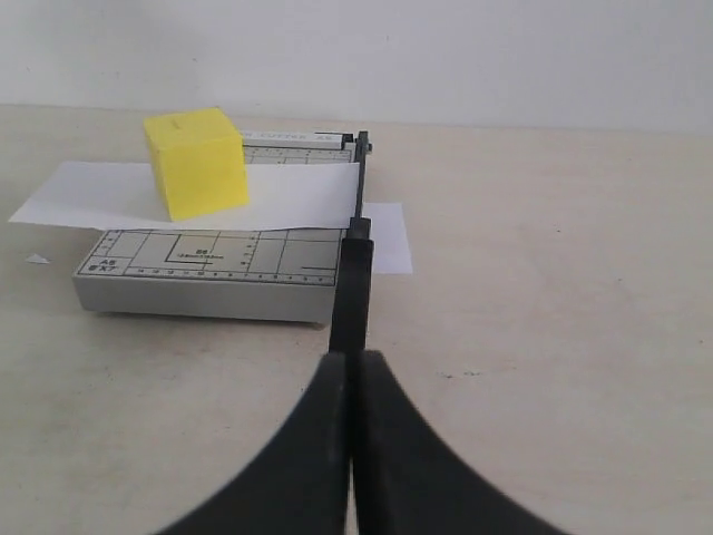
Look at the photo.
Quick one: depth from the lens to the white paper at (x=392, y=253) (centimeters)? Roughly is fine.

45 cm

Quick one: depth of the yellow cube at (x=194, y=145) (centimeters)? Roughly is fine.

39 cm

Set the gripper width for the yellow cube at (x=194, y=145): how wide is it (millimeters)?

67 mm

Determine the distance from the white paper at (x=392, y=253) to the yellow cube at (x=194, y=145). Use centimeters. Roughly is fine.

18 cm

